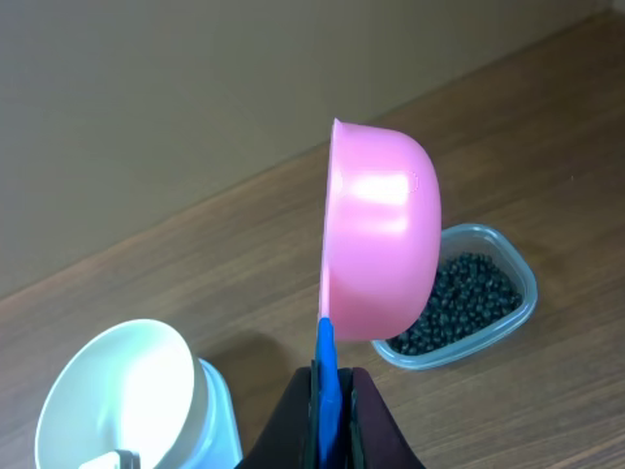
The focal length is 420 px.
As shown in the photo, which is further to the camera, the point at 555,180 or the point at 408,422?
the point at 555,180

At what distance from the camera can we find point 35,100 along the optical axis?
504 mm

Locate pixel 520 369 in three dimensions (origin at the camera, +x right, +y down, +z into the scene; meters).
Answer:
(0.204, 0.132, 0.402)

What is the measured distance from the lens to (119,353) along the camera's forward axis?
0.466 metres

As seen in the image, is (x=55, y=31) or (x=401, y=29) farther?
(x=401, y=29)

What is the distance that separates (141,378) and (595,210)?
0.549m

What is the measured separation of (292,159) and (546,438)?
49.6 centimetres

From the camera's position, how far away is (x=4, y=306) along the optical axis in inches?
27.34

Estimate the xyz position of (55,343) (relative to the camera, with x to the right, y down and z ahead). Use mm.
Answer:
(-364, 155, 614)

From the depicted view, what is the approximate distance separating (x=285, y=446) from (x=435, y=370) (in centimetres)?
40.4

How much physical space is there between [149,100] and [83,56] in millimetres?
84

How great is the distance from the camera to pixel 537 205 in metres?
0.495

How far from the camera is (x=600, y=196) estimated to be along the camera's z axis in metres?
0.476

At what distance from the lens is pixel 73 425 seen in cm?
43.8

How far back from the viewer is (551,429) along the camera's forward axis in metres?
0.366

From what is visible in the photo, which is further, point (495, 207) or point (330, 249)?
point (495, 207)

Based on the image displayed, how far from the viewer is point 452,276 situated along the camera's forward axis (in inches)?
17.03

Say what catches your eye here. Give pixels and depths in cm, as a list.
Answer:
- pink scoop (379, 235): 10.7 cm
